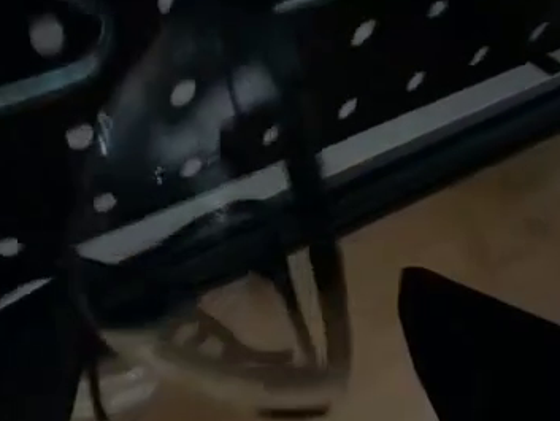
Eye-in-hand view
I'm trying to figure out how much farther back the surface at (479, 148) is than the surface at (340, 143). Any idea (centimeters)? Answer: 3.7 centimeters
What's the z-distance of the surface at (251, 412) from the camera (centimeters)? Answer: 17.8 centimeters
Please tell me whether the surface at (205, 34) or the surface at (251, 185) is farther from the camera. Answer: The surface at (251, 185)
Range to the surface at (403, 78) (centimeters)? Answer: 19.9 centimeters
